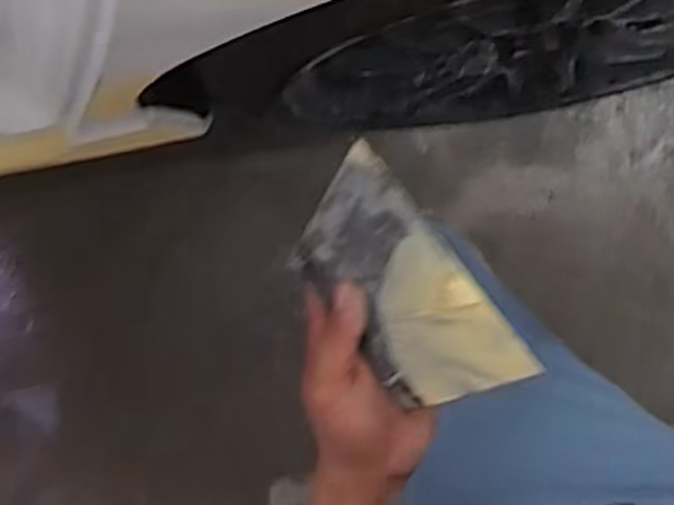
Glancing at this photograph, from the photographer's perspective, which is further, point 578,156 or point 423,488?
point 578,156

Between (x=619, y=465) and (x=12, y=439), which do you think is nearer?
(x=619, y=465)

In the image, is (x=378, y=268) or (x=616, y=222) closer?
(x=378, y=268)

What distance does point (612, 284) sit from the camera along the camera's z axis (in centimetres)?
104.0

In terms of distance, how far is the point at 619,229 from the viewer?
102.4 cm

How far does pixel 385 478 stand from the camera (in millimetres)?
473

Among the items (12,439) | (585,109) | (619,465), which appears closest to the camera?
(619,465)

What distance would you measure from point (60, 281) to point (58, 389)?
0.174 metres

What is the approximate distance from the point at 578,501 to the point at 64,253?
2.892 ft

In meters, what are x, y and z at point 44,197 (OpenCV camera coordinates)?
(-0.433, -0.081, 1.201)

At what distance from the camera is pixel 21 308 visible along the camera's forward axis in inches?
50.34

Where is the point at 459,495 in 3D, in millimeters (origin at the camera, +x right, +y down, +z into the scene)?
(92, 184, 610)

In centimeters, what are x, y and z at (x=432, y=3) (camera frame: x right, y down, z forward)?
(6.3, -16.4, 53.3)

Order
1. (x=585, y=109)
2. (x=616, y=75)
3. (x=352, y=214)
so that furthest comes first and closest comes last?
(x=585, y=109), (x=616, y=75), (x=352, y=214)

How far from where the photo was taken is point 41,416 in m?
1.305

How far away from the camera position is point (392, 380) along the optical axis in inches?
18.46

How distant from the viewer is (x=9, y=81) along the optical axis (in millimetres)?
733

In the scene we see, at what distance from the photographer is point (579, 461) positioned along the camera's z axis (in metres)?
0.604

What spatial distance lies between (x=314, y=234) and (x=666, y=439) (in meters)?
0.349

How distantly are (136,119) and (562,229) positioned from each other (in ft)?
1.887

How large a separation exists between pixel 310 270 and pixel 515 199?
0.624m

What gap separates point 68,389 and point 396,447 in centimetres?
91.3

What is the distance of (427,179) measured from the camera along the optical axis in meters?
1.097
